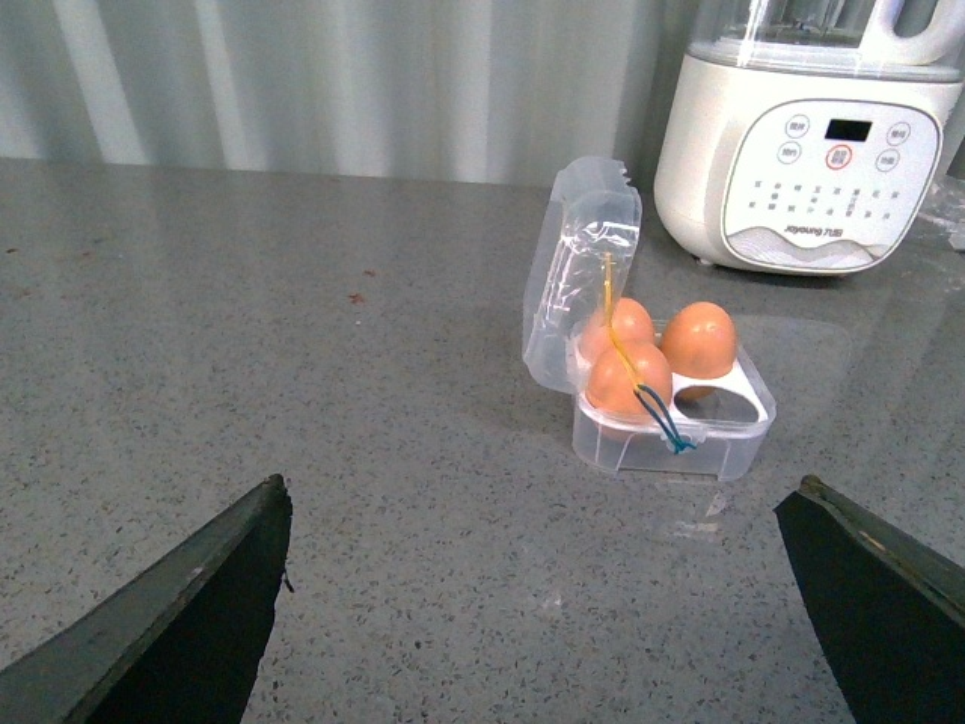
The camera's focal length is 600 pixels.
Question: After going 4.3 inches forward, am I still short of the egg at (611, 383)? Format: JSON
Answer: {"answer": true}

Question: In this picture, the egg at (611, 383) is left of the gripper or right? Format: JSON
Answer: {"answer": "right"}

